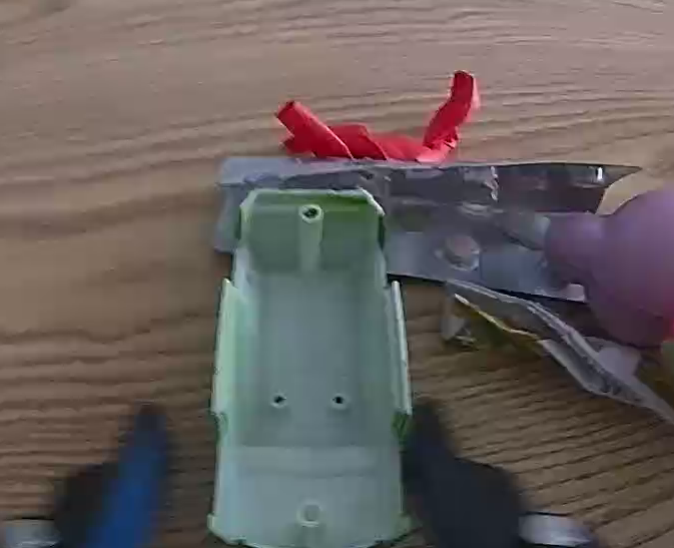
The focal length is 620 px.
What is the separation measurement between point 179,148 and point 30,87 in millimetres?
75

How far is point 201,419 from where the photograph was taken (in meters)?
0.133

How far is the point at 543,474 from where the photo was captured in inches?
5.13

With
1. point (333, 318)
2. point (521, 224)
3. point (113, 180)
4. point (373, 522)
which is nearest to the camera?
point (373, 522)

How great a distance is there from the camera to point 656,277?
0.396ft

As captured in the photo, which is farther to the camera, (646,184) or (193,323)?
(646,184)

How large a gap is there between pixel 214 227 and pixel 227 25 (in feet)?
0.365

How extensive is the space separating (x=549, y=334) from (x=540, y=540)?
6.8cm

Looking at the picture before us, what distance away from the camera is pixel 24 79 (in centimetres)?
20.7

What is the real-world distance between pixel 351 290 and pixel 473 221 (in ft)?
0.146

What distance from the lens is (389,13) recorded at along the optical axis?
0.814 feet

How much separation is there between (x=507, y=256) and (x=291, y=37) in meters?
0.131

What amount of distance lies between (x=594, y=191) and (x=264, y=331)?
3.77 inches

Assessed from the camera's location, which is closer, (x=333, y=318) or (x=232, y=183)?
(x=333, y=318)

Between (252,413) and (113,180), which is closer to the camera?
(252,413)

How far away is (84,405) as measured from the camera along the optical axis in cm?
13.3

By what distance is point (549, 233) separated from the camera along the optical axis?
0.146 m

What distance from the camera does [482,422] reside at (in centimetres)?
13.8

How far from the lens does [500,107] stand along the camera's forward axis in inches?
8.37

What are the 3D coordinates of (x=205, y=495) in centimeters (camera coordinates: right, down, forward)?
(-2.7, 4.7, 12.2)

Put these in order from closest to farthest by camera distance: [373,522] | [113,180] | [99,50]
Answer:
[373,522] → [113,180] → [99,50]

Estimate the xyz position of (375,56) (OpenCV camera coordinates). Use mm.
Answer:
(16, -83, 226)

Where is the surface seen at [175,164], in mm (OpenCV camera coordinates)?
(-49, -33, 182)
